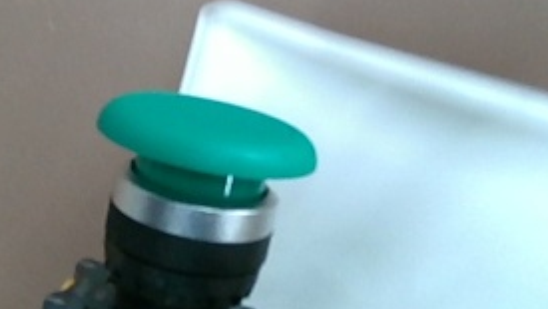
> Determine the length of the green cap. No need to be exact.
I'd say 0.04 m.
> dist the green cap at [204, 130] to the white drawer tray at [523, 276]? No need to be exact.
My estimate is 0.21 m.
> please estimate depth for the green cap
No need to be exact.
Looks like 0.13 m.
